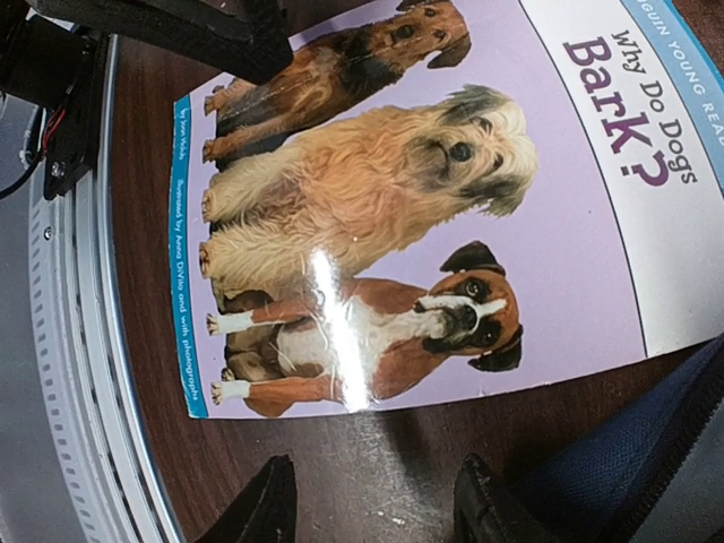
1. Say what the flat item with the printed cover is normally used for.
Reading
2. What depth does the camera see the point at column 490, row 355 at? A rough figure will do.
11 centimetres
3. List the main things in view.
A dog book, a dark wooden surface, dark blue fabric with a zipper, black gripper fingers, a metal rail
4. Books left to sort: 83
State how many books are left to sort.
83 books
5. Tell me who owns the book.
Can't tell from the photo
